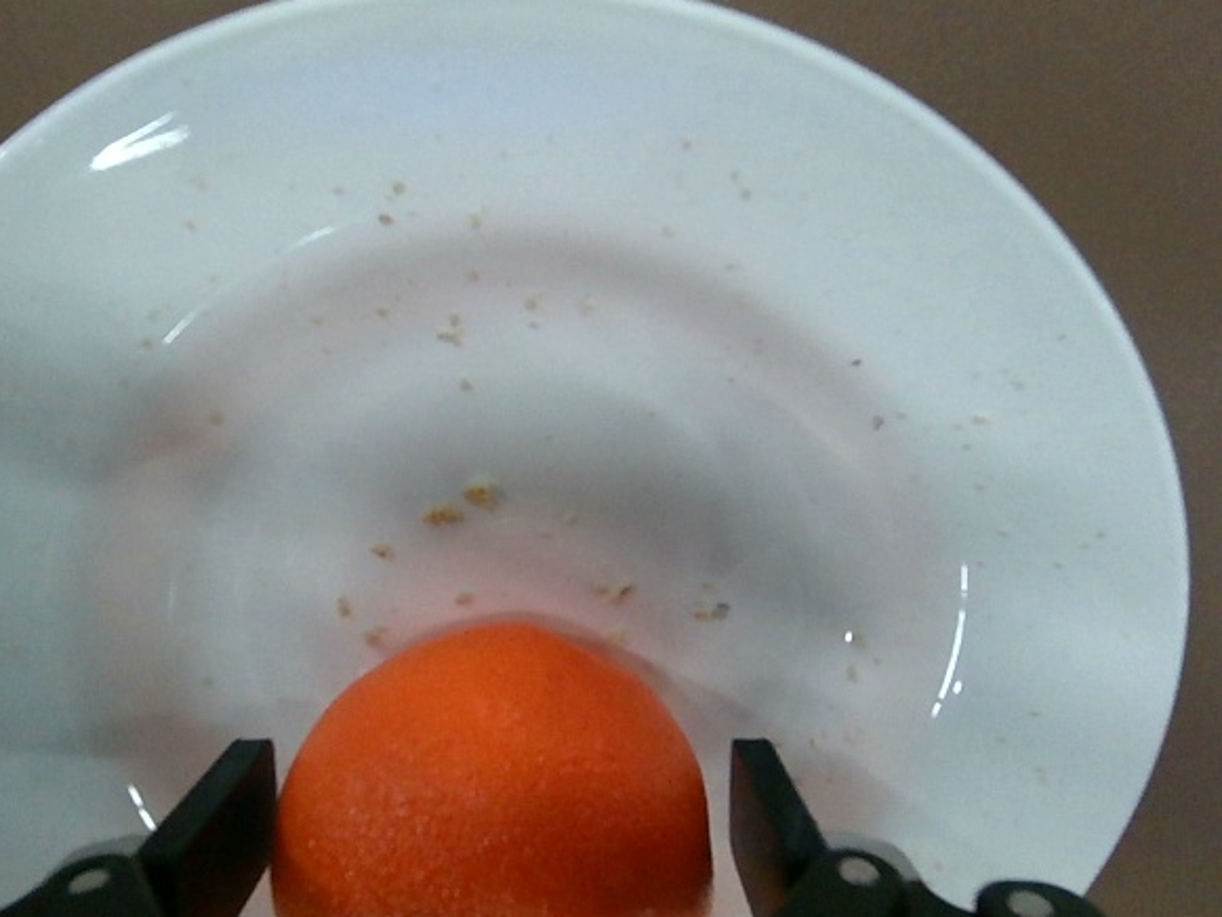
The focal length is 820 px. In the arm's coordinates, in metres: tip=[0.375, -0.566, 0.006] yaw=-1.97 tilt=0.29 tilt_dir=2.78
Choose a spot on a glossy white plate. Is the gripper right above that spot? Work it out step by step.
Glossy white plate: at (507, 255)
Where the gripper would land: (506, 732)
Offset right in the image ~ 0.005 m
Offset up in the image ~ 0.100 m
Image right, in the arm's axes = (cos(yaw), sin(yaw)) = (cos(-1.97), sin(-1.97)) = (-0.389, -0.921)
Image up, in the arm's axes = (-sin(yaw), cos(yaw)) = (0.921, -0.389)
Move = offset right * image right + offset up * image up = 0.005 * (-0.389, -0.921) + 0.100 * (0.921, -0.389) = (0.090, -0.044) m
Target = tip + move = (0.375, -0.566) + (0.090, -0.044) = (0.465, -0.610) m
Length of the move = sqrt(0.090**2 + (-0.044)**2) = 0.100 m
Lined up (within 0.02 m)? 0.100 >= 0.02, so no
